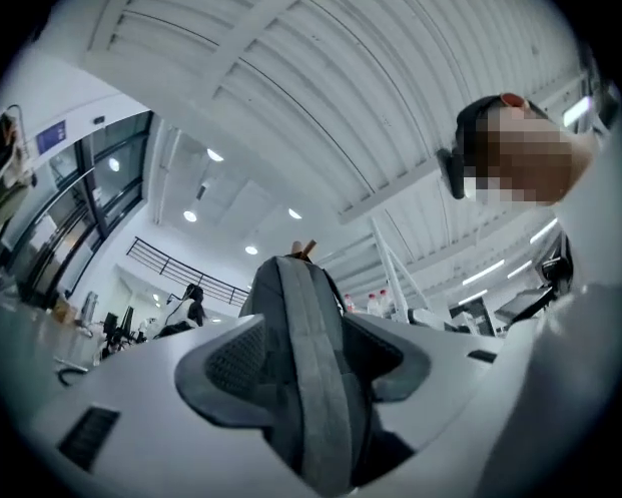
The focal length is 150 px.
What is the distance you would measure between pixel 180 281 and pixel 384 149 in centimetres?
681.8

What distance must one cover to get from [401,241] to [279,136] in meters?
2.180

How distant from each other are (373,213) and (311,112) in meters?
1.201

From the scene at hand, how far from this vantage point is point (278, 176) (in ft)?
4.046

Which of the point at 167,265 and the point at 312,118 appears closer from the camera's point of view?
the point at 312,118

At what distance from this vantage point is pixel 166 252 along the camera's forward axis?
13.718 feet

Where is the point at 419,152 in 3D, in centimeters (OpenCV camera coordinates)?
(106.7, -93.6, 115.1)

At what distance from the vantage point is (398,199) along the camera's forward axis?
145.5 cm

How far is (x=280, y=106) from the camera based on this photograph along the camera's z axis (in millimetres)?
921

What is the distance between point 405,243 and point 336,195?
1.480 metres

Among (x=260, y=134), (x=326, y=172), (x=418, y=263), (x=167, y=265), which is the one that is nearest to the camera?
(x=260, y=134)

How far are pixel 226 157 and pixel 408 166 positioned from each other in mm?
1707

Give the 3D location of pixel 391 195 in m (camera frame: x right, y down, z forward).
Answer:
(0.844, -0.555, 1.436)

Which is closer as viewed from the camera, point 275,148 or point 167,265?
point 275,148

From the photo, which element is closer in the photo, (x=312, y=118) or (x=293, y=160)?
(x=312, y=118)

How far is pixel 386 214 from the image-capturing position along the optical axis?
178.2cm

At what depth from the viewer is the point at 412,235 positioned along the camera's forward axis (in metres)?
2.081

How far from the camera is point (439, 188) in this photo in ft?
4.663

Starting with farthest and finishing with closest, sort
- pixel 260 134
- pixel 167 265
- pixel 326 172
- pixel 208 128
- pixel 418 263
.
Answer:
pixel 167 265, pixel 418 263, pixel 326 172, pixel 260 134, pixel 208 128

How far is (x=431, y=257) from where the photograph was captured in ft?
8.093

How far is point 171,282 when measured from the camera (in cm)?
427.9

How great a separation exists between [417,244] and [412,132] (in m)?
1.790

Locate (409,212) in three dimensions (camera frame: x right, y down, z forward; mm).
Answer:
(1277, -463, 1746)
